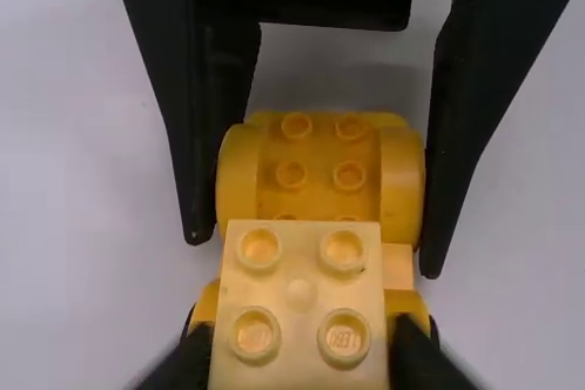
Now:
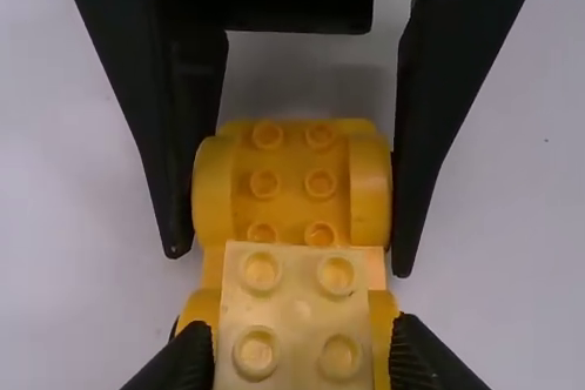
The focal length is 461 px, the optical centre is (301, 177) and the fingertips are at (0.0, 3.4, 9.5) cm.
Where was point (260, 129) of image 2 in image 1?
[289, 120]
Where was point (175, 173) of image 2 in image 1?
[200, 159]
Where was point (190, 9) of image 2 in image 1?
out of view
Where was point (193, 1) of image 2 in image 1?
out of view
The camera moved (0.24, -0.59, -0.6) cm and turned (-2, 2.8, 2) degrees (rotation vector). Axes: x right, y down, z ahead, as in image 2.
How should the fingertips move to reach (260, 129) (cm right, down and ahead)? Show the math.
Match in image 1: (289, 120)
Lens distortion: small
Corrected for the turn = (289, 120) rotated by (2, -2.8, -2) degrees = (264, 104)
Disparity in y = 104 − 129 = -25 px
Pixels from centre = 104 − 177 = -73 px
Depth = (focal length × move down − pixels from centre × move ahead) / disparity = (461 × (-0.59) − (-73) × (-0.6)) / (-25) = (-271.99 − 43.8) / (-25) = -315.79 / (-25) = 12.6 cm
Right of the camera = (x − centre x) × depth / focal length = (260 − 301) × 12.6 / 461 = -1.1 cm
Down from the camera = (y − centre y) × depth / focal length = (129 − 177) × 12.6 / 461 = -1.3 cm
From the fingertips = (right, down, depth) − fingertips = (-1.1, -1.3, 12.6) − (0.0, 3.4, 9.5) = (-1.1, -4.7, 3.1) cm
Between the fingers? no
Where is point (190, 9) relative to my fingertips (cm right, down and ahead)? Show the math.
Match in image 1: out of view, so can't triangulate
Depth by eye ≈ 12.8 cm
Right of the camera = (x − centre x) × depth / focal length = (190 − 301) × 12.8 / 461 = -3.1 cm
Down from the camera = (y − centre y) × depth / focal length = (9 − 177) × 12.8 / 461 = -4.7 cm
From the fingertips = (right, down, depth) − fingertips = (-3.1, -4.7, 12.8) − (0.0, 3.4, 9.5) = (-3.1, -8.1, 3.3) cm
Between the fingers? no
